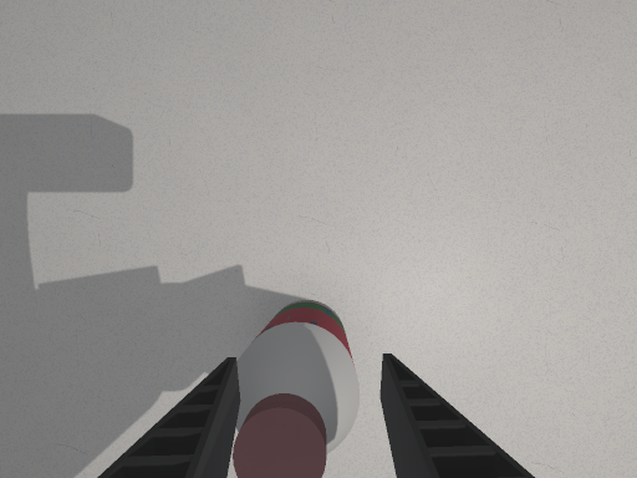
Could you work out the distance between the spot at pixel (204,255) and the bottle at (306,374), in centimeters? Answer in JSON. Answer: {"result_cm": 17.7}
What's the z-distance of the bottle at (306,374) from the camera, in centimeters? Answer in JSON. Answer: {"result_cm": 14.9}
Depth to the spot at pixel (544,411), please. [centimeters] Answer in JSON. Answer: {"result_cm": 28.7}
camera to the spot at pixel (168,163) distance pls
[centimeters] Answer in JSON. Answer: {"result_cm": 30.3}
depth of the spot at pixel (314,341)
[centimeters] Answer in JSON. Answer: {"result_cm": 16.7}
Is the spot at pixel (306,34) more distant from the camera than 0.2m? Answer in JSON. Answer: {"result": true}
